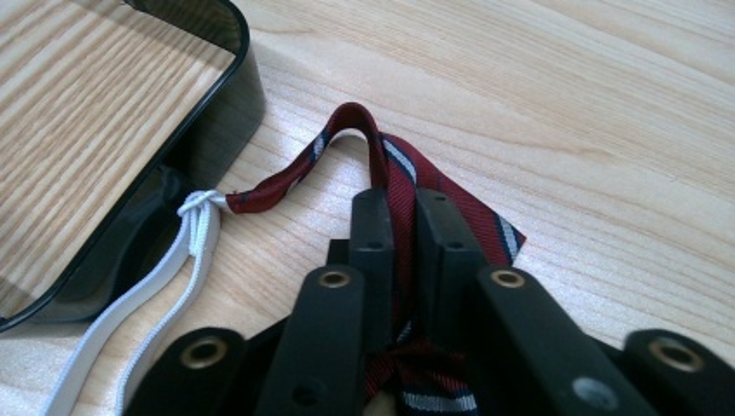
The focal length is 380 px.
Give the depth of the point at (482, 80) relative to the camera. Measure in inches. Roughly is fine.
That's 5 in.
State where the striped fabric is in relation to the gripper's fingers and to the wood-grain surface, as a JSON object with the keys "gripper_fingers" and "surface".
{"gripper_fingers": "between", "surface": "on or just above"}
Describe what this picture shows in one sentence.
A black gripper holds a dark red striped tie-like piece of fabric with a white strap attached, above a light wood-grain surface beside a dark-rimmed container with a wood-grain top or base.
